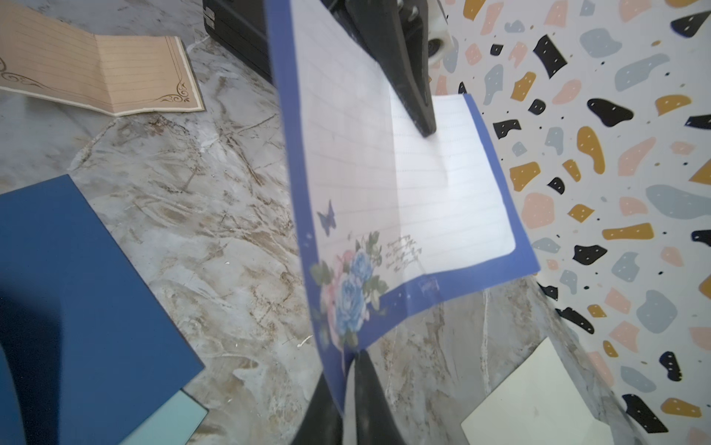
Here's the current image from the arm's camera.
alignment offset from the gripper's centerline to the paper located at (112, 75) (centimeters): left by 29.2, up by 10.1
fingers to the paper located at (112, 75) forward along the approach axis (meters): 0.279
